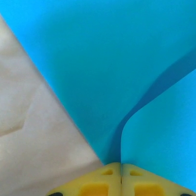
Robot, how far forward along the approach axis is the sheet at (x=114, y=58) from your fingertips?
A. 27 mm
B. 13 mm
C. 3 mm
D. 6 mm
A

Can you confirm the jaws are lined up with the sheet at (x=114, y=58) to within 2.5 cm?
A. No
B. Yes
A

